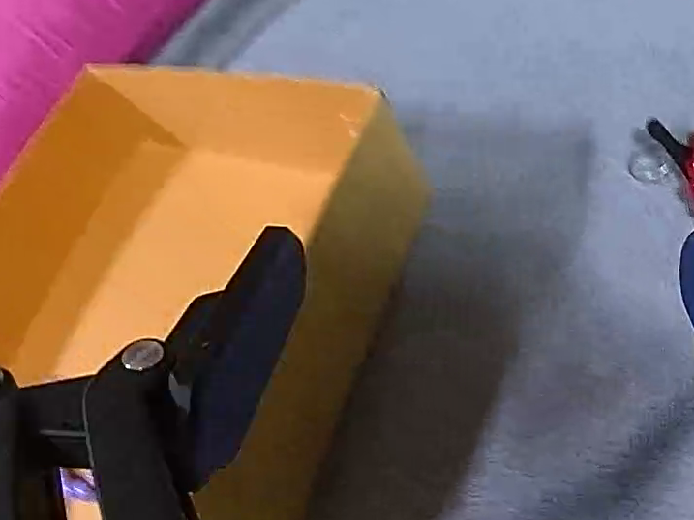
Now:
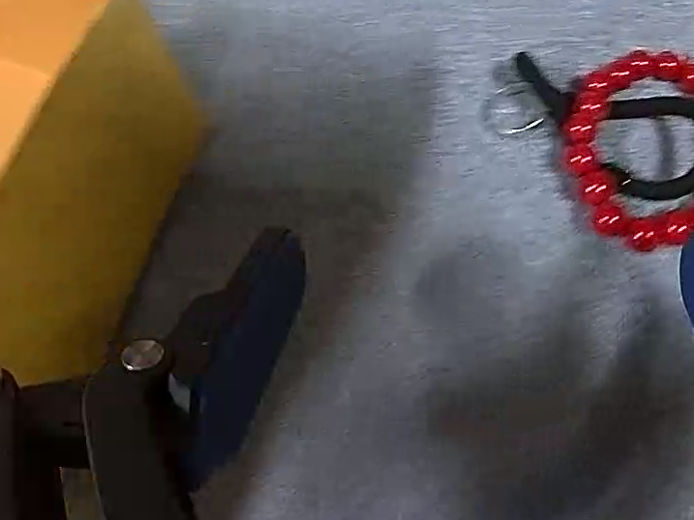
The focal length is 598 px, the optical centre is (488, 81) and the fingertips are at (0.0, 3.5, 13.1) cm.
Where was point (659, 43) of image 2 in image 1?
out of view
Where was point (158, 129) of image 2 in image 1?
[400, 201]
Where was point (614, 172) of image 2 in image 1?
out of view
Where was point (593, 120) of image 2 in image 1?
out of view
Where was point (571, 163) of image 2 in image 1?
[693, 194]
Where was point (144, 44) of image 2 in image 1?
[395, 143]
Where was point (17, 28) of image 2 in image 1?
[260, 133]
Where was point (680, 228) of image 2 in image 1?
out of view
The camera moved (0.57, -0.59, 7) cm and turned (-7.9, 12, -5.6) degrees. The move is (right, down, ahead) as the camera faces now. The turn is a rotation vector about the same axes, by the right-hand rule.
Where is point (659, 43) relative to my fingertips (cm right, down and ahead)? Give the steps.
Match in image 1: out of view, so can't triangulate
Estimated depth ~ 19.5 cm
Right of the camera = (x - centre x) * depth / focal length = (659 - 488) * 19.5 / 598 = 5.6 cm
Down from the camera = (y - centre y) * depth / focal length = (43 - 81) * 19.5 / 598 = -1.2 cm
Offset = (right, down, depth) - fingertips = (5.6, -1.2, 19.5) - (0.0, 3.5, 13.1) = (5.6, -4.7, 6.4) cm
Is that point where the fingertips would close? no
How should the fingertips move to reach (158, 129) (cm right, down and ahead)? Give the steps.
Match in image 1: (400, 201)
Lens distortion: too large to triangulate
Estimated depth ~ 14.0 cm
Right of the camera ~ -8.7 cm
Down from the camera ~ 1.3 cm
Offset = (right, down, depth) - fingertips = (-8.7, 1.3, 14.0) - (0.0, 3.5, 13.1) = (-8.7, -2.2, 0.9) cm
Is that point where the fingertips would close? no
